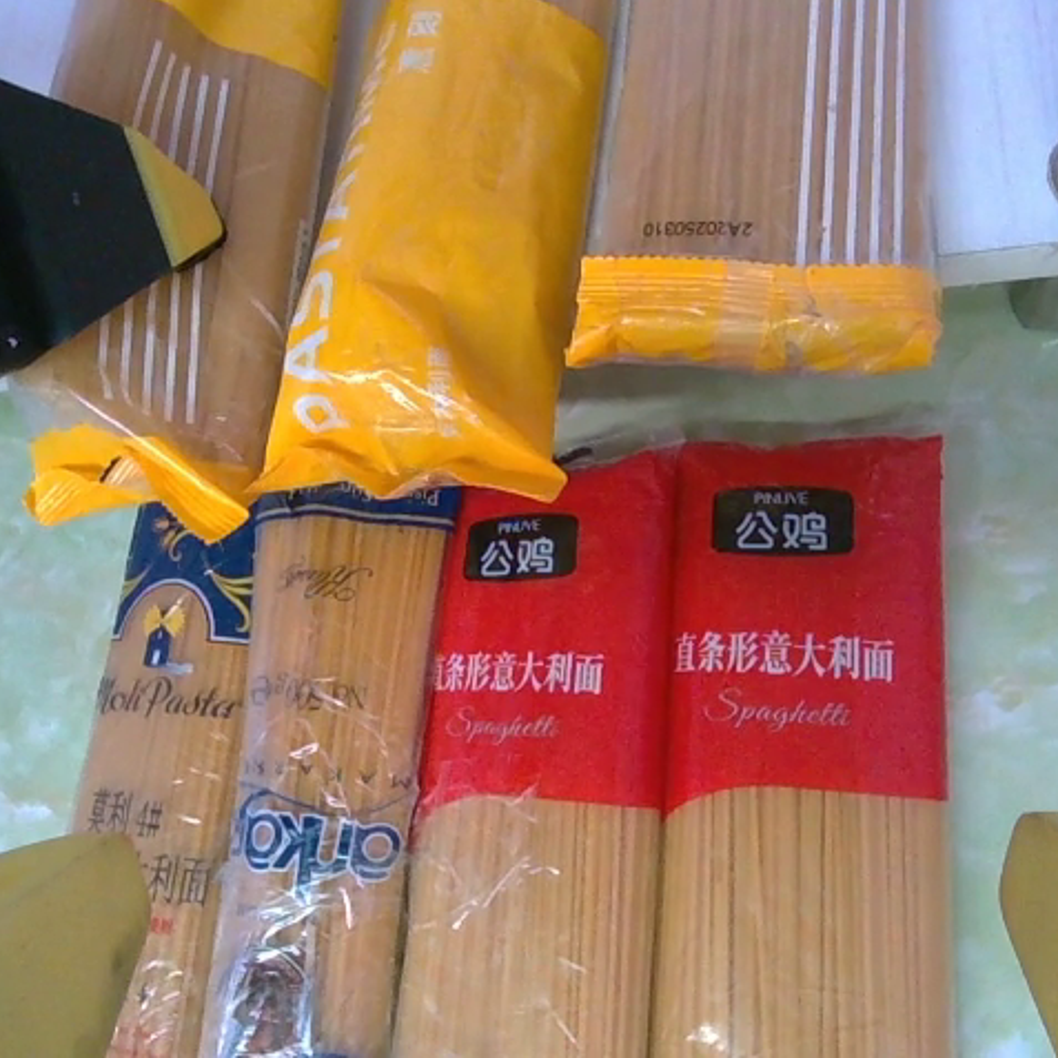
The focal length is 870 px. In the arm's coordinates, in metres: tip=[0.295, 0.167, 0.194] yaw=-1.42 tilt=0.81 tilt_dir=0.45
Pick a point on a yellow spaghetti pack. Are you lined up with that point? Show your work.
Yellow spaghetti pack: at (424, 360)
Spot straight below the gripper: (744, 836)
Offset right in the picture ≈ -0.056 m
Offset up in the picture ≈ 0.110 m
Picture right, in the arm's axes = (cos(yaw), sin(yaw)) = (cos(-1.42), sin(-1.42)) = (0.150, -0.989)
Picture up, in the arm's axes = (-sin(yaw), cos(yaw)) = (0.989, 0.150)
Move = offset right * picture right + offset up * picture up = -0.056 * (0.150, -0.989) + 0.110 * (0.989, 0.150) = (0.100, 0.072) m
New position = tip + move = (0.295, 0.167) + (0.100, 0.072) = (0.395, 0.239) m
Distance to move = sqrt(0.100^2 + 0.072^2) = 0.123 m
Lined up (within 0.02 m)? 0.123 >= 0.02, so no
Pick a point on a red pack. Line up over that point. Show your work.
Red pack: at (808, 575)
Spot straight below the gripper: (744, 836)
Offset right in the picture ≈ 0.024 m
Offset up in the picture ≈ 0.069 m
Picture right, in the arm's axes = (cos(yaw), sin(yaw)) = (cos(-1.42), sin(-1.42)) = (0.150, -0.989)
Picture up, in the arm's axes = (-sin(yaw), cos(yaw)) = (0.989, 0.150)
Move = offset right * picture right + offset up * picture up = 0.024 * (0.150, -0.989) + 0.069 * (0.989, 0.150) = (0.072, -0.013) m
New position = tip + move = (0.295, 0.167) + (0.072, -0.013) = (0.367, 0.154) m
Distance to move = sqrt(0.072^2 + (-0.013)^2) = 0.073 m
Lined up already (within 0.02 m)? 0.073 >= 0.02, so no
